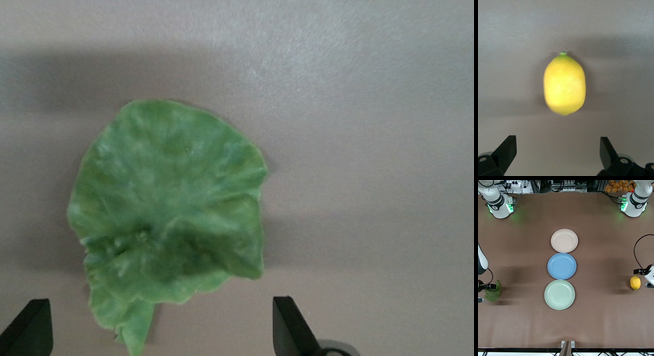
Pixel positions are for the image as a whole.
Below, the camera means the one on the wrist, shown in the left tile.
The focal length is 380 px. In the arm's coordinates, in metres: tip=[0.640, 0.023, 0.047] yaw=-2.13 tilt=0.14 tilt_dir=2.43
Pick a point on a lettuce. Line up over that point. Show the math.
Lettuce: at (166, 223)
Spot straight below the gripper: (169, 252)
Gap right in the picture ≈ -0.001 m
Gap up in the picture ≈ 0.016 m
Picture right, in the arm's axes = (cos(yaw), sin(yaw)) = (cos(-2.13), sin(-2.13)) = (-0.531, -0.848)
Picture up, in the arm's axes = (-sin(yaw), cos(yaw)) = (0.848, -0.531)
Move = gap right × picture right + gap up × picture up = -0.001 × (-0.531, -0.848) + 0.016 × (0.848, -0.531) = (0.014, -0.008) m
Target = tip + move = (0.640, 0.023) + (0.014, -0.008) = (0.654, 0.015) m
Distance to move = √(0.014² + (-0.008)²) = 0.016 m
Lined up before moving (within 0.02 m)? 0.016 < 0.02, so yes
